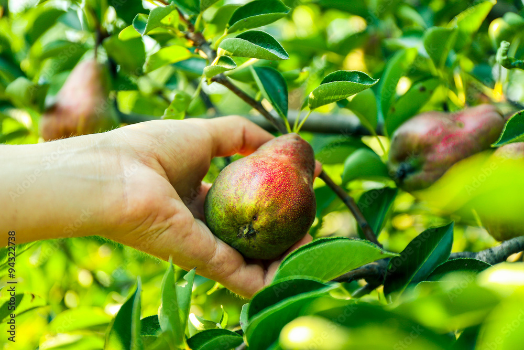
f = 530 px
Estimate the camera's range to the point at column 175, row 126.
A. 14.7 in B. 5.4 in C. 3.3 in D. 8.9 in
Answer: A
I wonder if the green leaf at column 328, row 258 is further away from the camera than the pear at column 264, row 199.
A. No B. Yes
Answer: A
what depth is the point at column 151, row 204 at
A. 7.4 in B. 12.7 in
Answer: B
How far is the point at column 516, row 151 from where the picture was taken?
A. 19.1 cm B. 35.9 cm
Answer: B
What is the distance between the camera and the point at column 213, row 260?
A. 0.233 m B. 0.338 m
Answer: B
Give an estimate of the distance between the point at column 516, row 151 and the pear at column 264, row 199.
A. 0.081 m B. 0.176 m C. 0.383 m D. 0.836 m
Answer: B
